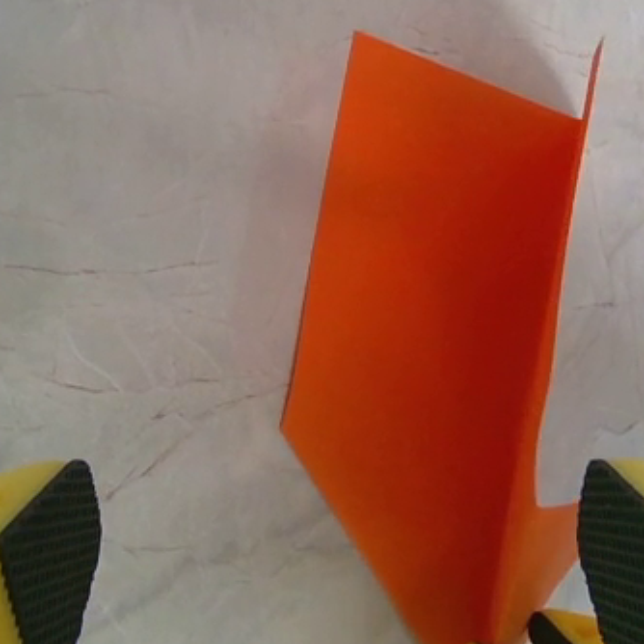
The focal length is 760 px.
tool tip to the orange paper near (421,382) (inches): 5
